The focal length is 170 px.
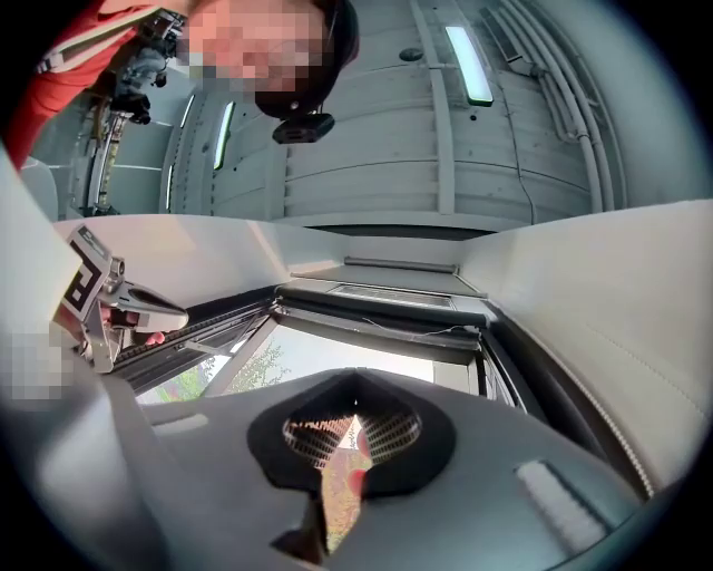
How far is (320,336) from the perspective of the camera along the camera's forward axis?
1.751 ft

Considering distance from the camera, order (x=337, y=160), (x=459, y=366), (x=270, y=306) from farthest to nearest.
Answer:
(x=337, y=160), (x=270, y=306), (x=459, y=366)

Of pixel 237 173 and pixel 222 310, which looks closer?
pixel 222 310

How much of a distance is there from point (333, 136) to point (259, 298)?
178.5 centimetres

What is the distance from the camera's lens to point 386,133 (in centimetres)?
121.7

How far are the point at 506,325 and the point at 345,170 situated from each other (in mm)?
1691

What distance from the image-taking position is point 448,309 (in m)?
0.424

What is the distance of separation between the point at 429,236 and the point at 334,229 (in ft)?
2.521

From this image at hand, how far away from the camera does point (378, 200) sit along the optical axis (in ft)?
4.541

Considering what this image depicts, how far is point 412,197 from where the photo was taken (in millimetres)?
1275

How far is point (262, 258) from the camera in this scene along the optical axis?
21.90 inches

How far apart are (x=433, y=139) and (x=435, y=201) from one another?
1.813ft

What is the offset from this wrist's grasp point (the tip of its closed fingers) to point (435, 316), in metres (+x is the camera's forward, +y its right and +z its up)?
(0.312, 0.224, -0.026)

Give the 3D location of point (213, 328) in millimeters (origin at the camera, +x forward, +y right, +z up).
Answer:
(376, -373, -113)

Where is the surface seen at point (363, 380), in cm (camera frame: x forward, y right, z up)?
(9.5, 0.7, -5.7)

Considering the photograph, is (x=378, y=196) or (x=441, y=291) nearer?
(x=441, y=291)

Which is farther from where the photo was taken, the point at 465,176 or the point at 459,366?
the point at 465,176

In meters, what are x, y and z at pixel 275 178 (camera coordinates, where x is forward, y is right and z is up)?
(1.645, -0.866, 1.212)

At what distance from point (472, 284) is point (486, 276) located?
15.2 centimetres

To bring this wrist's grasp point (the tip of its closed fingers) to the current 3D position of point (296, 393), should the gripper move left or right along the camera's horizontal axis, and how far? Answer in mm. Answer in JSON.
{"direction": "left", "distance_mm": 20}

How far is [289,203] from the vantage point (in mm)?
1753

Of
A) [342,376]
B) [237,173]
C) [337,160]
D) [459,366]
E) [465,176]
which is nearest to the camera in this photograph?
[342,376]

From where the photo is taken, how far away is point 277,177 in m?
1.661

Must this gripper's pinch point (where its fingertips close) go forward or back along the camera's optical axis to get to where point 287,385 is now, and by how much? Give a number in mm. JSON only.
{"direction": "back", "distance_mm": 29}

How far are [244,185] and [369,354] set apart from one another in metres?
2.775

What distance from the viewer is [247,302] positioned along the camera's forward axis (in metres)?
0.494

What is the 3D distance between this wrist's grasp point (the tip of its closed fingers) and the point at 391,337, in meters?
0.362
